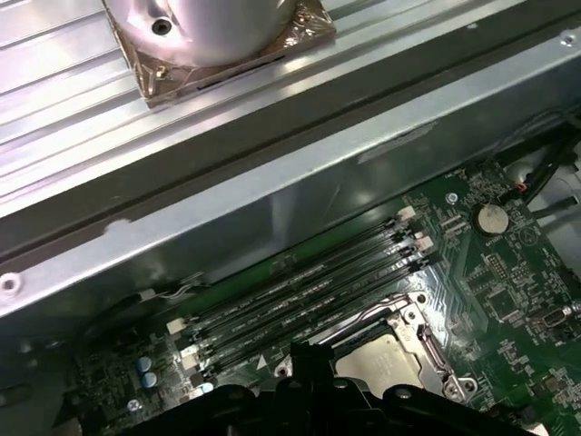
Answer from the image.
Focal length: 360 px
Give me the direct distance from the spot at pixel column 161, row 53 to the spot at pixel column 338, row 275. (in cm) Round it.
21 centimeters

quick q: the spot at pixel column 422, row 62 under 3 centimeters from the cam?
No

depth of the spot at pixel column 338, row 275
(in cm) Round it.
22 centimeters

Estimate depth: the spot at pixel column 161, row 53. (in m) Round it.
0.27 meters

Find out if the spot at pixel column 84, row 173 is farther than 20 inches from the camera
No

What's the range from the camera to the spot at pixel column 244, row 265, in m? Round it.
0.21 meters

